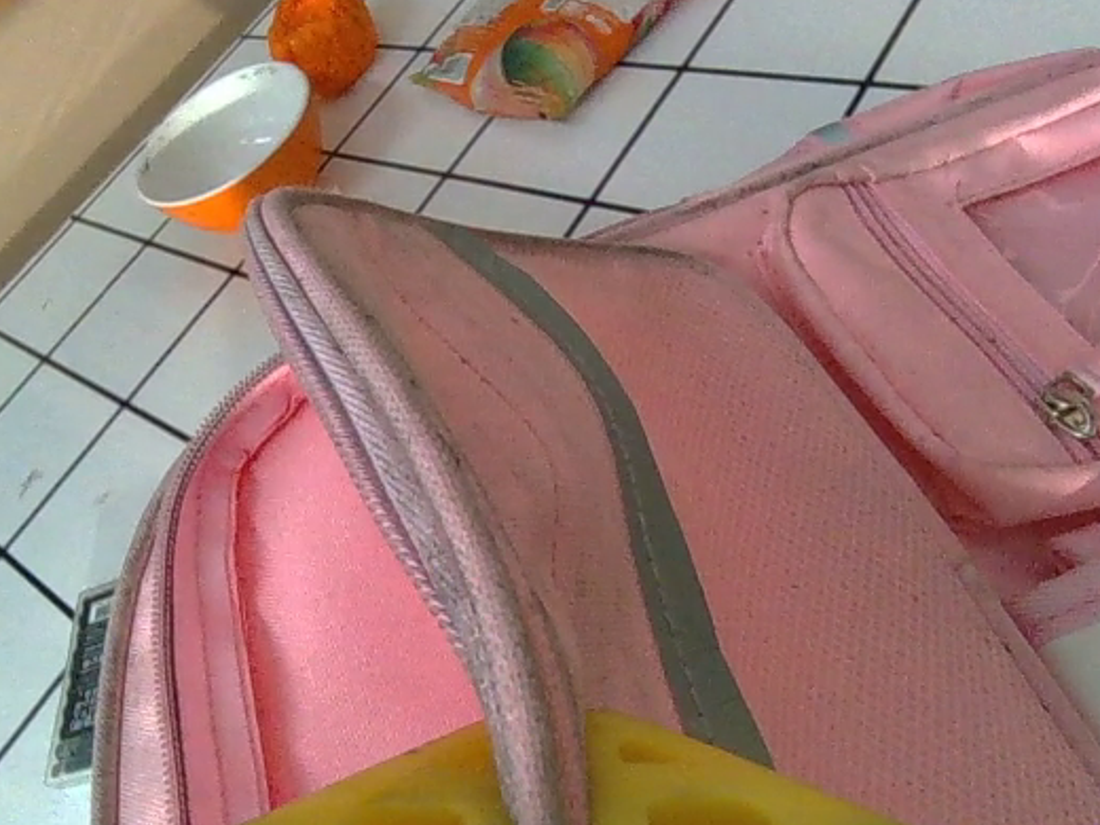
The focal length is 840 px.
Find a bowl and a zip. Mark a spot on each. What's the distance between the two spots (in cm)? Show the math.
Bowl: pixel (242, 140), depth ≈ 51.5 cm
Zip: pixel (1065, 405), depth ≈ 22.0 cm
Offset in the image plane ≈ 36.9 cm
Depth offset = 51.5 − 22.0 = 29.5 cm
Distance = √(offset in the image plane² + depth offset²) = √(36.9² + 29.5²) = 47.2 cm
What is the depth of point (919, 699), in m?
0.178
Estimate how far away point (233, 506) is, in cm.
19.0
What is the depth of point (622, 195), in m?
0.413
